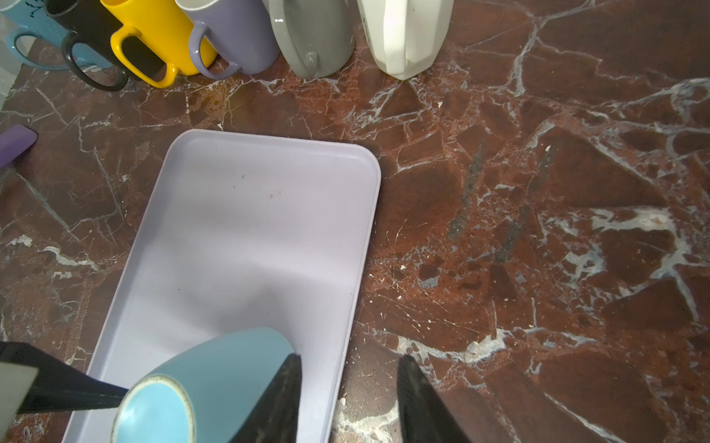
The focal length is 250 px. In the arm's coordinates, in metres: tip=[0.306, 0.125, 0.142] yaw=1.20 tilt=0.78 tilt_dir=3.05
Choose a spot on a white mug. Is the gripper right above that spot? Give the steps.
White mug: at (405, 25)
Spot straight below the gripper: (383, 326)
Gap right in the image ≈ 0.034 m
Gap up in the image ≈ 0.188 m
Image right, in the arm's axes = (cos(yaw), sin(yaw)) = (cos(1.20), sin(1.20)) = (0.362, 0.932)
Image up, in the arm's axes = (-sin(yaw), cos(yaw)) = (-0.932, 0.362)
Move = gap right · image right + gap up · image up = 0.034 · (0.362, 0.932) + 0.188 · (-0.932, 0.362) = (-0.163, 0.100) m
Target = tip + move = (0.306, 0.125) + (-0.163, 0.100) = (0.143, 0.225) m
Distance to move = √((-0.163)² + 0.100²) = 0.191 m
Lined up (within 0.02 m)? 0.191 ≥ 0.02, so no
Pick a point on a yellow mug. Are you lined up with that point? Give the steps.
Yellow mug: at (156, 20)
Spot straight below the gripper: (383, 326)
Gap right in the image ≈ -0.223 m
Gap up in the image ≈ 0.298 m
Image right, in the arm's axes = (cos(yaw), sin(yaw)) = (cos(1.20), sin(1.20)) = (0.362, 0.932)
Image up, in the arm's axes = (-sin(yaw), cos(yaw)) = (-0.932, 0.362)
Move = gap right · image right + gap up · image up = -0.223 · (0.362, 0.932) + 0.298 · (-0.932, 0.362) = (-0.358, -0.100) m
Target = tip + move = (0.306, 0.125) + (-0.358, -0.100) = (-0.052, 0.025) m
Distance to move = √((-0.358)² + (-0.100)²) = 0.372 m
Lined up (within 0.02 m)? 0.372 ≥ 0.02, so no
